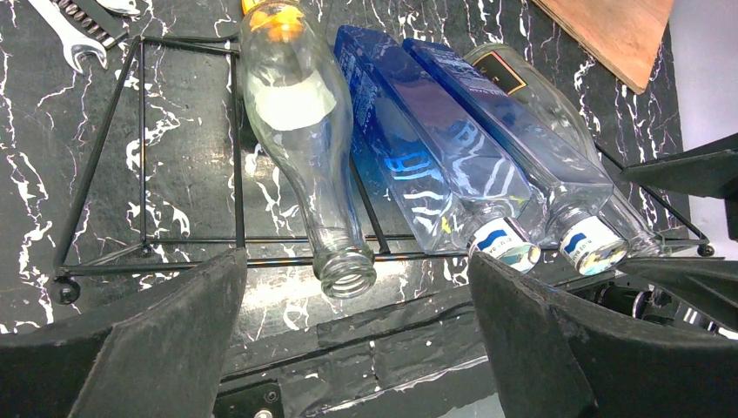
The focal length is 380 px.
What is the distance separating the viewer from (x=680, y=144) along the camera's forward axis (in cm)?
66.8

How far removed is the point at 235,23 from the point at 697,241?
0.839 metres

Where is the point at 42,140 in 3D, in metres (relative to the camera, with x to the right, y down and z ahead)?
(-0.283, -0.064, 0.328)

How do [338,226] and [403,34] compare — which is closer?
[338,226]

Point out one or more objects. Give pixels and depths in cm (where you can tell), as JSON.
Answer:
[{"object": "clear bottle", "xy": [305, 131]}, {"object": "wine rack", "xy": [142, 148], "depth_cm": 35.5}]

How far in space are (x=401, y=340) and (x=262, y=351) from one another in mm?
167

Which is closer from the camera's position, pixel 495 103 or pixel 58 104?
pixel 495 103

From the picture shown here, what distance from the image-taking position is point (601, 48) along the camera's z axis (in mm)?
577

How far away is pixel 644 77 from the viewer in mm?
614

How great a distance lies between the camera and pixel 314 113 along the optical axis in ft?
0.844

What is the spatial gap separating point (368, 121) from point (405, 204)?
0.098m

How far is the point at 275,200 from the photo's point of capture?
40.4 cm

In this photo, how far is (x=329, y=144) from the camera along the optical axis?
24.6 centimetres

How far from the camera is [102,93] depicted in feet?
1.131

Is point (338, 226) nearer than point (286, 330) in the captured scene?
Yes

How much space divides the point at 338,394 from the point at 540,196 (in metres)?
0.326

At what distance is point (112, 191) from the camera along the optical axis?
348mm

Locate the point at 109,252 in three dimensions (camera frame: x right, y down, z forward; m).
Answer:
(-0.235, 0.037, 0.346)
